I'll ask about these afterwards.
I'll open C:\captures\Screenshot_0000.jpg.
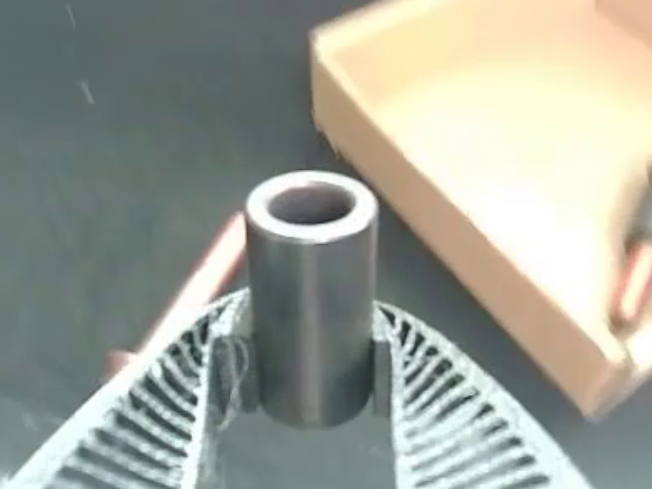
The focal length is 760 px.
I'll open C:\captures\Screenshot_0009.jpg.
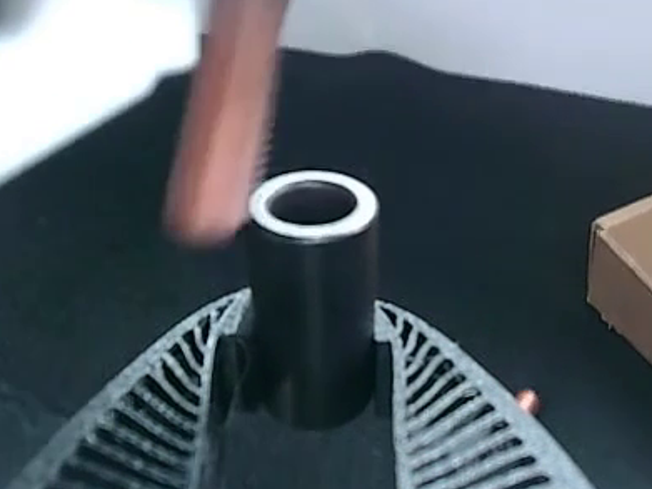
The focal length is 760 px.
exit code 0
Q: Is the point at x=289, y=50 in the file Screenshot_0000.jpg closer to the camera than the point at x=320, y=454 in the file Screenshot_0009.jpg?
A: no
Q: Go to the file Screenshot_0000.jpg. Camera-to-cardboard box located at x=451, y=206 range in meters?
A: 0.254 meters
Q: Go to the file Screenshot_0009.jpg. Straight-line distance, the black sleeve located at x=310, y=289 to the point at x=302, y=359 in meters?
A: 0.013 meters
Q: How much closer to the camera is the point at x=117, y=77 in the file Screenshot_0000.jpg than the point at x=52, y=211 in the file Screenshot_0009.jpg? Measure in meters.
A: 0.095 meters
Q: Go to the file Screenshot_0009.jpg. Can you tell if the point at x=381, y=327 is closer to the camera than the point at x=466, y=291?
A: yes
